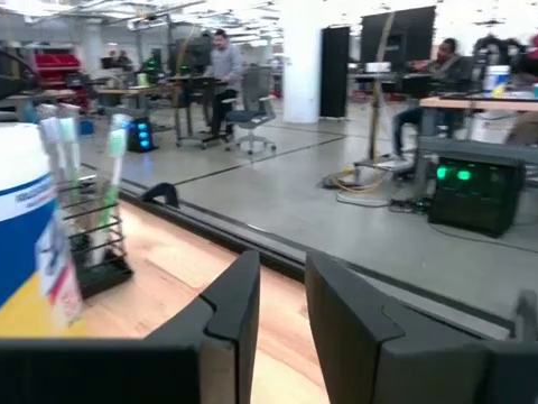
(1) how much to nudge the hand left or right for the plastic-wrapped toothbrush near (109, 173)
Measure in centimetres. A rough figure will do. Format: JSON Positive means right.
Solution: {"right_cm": -17}
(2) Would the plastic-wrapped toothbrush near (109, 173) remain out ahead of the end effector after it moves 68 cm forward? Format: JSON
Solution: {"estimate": false}
